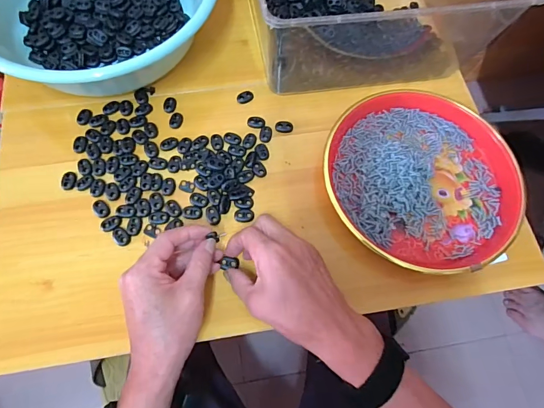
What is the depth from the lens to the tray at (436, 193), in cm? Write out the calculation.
Edge pixels: (324, 184), (524, 184)
Physical size across the line of sight ≈ 23.8 cm
Size in the image = 524 - 324 = 200 px
Focal length ≈ 380 px
Depth = focal length × physical size / size in the image = 380 × 23.8 / 200 = 45.2 cm
